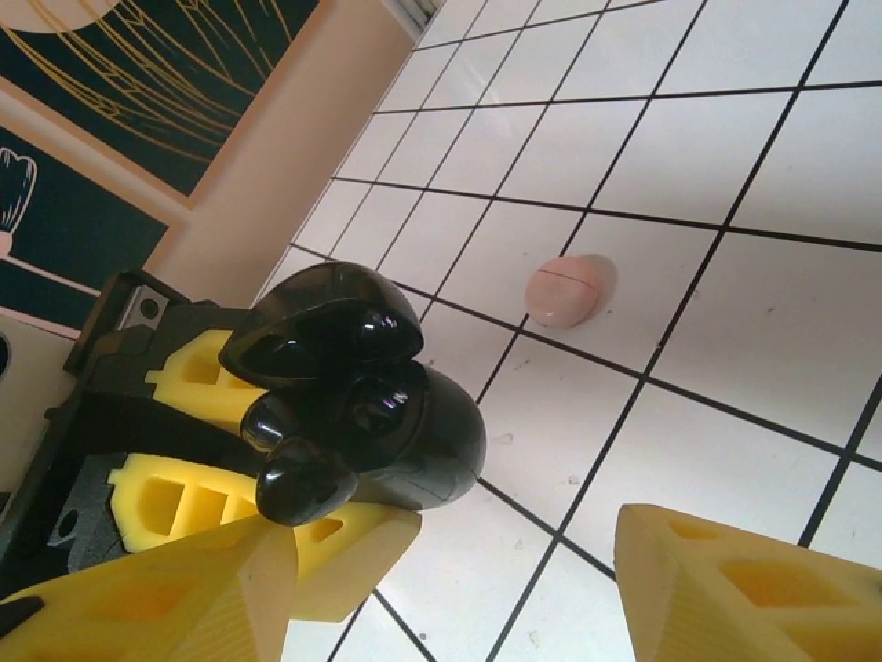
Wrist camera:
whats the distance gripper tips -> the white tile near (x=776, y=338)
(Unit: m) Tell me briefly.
0.245 m from the fingertips.
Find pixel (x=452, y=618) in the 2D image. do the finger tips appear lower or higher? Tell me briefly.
In the 2D image, the finger tips appear higher than pixel (x=452, y=618).
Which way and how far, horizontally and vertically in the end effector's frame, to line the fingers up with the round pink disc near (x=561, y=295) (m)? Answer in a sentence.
Move the gripper 0.074 m right and 0.058 m down.
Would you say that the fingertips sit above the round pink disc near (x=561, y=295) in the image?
No.
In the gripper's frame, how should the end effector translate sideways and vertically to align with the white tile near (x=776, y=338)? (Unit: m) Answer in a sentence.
To center the white tile near (x=776, y=338) on the tool axis, the gripper moves 0.165 m right and 0.049 m down.
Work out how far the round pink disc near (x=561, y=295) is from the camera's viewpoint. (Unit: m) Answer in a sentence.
It's 0.345 m away.
